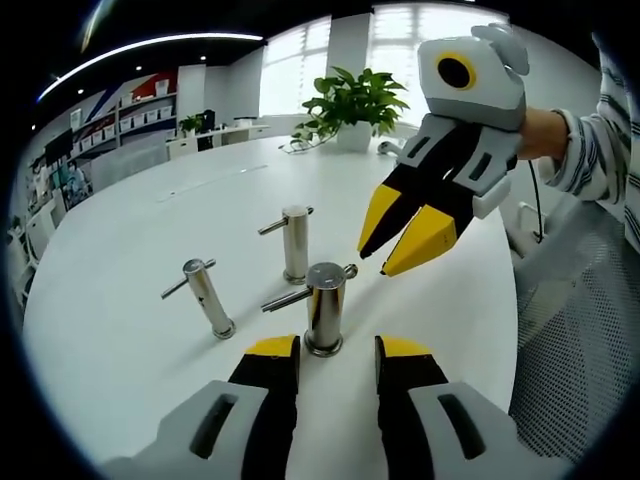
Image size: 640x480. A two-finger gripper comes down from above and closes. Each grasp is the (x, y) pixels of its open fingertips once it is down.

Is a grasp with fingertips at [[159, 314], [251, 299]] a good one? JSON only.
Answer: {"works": true}

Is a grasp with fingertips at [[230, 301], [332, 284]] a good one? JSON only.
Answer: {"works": false, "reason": "finger_hits_object"}

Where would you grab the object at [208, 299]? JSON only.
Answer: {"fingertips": [[155, 327], [250, 282]]}

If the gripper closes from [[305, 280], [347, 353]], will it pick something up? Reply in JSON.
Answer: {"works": true}

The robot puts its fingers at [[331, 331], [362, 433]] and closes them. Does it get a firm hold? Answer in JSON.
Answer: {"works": false, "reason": "finger_hits_object"}

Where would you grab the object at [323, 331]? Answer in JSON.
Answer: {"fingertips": [[241, 332], [381, 302]]}

